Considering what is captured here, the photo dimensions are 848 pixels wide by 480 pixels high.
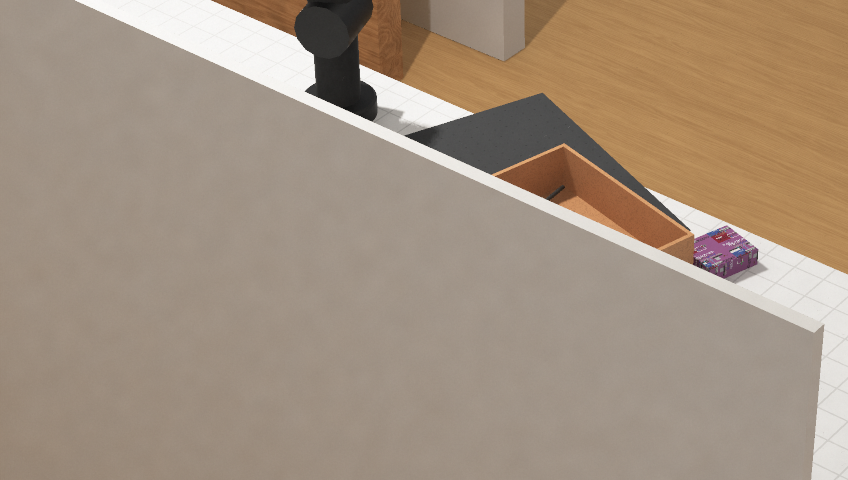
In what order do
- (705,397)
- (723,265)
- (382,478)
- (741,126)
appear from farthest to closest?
(741,126)
(723,265)
(382,478)
(705,397)

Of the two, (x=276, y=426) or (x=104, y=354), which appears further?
(x=104, y=354)

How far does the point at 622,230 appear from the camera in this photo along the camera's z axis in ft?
11.57

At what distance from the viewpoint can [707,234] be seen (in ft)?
11.38

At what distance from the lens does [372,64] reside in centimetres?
536.7

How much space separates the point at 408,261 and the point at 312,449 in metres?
0.45

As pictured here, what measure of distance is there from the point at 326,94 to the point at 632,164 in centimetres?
150.1

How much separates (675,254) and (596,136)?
185.5 cm

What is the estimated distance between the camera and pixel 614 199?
352.0 centimetres

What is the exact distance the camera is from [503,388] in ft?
9.55

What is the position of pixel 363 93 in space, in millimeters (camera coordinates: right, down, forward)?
(-97, -234, 3800)

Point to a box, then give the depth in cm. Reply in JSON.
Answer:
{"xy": [724, 252], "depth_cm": 343.1}

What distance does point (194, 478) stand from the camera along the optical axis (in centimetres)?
350.9

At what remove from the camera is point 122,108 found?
3176 mm

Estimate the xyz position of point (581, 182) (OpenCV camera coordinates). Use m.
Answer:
(0.237, -0.087, 3.580)

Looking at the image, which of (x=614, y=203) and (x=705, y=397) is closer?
(x=705, y=397)

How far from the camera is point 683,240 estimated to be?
11.094 ft

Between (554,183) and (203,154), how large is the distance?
0.70m
